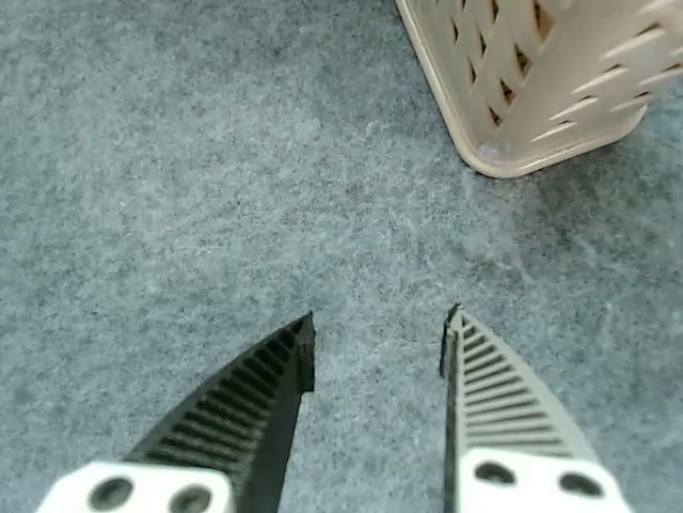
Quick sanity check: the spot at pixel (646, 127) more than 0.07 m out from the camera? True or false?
true
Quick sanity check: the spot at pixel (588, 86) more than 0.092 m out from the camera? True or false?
true
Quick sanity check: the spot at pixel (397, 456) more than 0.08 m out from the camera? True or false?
true
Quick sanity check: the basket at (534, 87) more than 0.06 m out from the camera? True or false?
true
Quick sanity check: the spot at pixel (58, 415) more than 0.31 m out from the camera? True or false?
false
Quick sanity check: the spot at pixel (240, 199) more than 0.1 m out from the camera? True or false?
true
